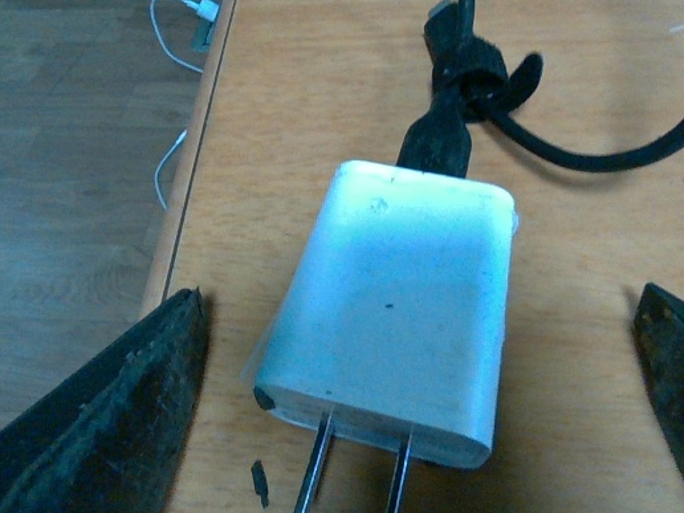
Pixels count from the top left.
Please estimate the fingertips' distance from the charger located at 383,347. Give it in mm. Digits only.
18

